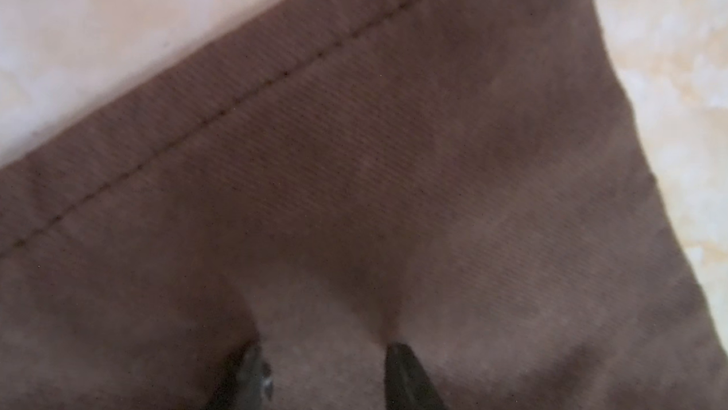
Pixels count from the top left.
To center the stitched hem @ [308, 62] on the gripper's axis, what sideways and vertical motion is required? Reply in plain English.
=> The in-plane displacement between the gripper axis and the stitched hem @ [308, 62] amounts to 2 mm left and 66 mm up.
